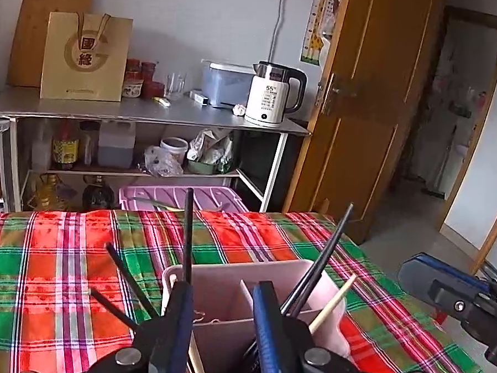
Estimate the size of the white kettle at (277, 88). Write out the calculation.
True size ≈ 23.2 cm
Edges: (270, 125), (282, 65)
Size in the image = √((282 - 270)² + (125 - 65)²) = 61 px
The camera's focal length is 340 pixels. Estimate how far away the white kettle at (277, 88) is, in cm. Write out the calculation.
Distance from the camera = focal length · true size / size in the image = 340 · 23.2 / 61 = 129.3 cm
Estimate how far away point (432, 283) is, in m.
0.15
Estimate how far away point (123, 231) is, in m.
0.52
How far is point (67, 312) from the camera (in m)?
0.35
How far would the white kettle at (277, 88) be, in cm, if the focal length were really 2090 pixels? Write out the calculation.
Distance from the camera = focal length · true size / size in the image = 2090 · 23.2 / 61 = 794.9 cm
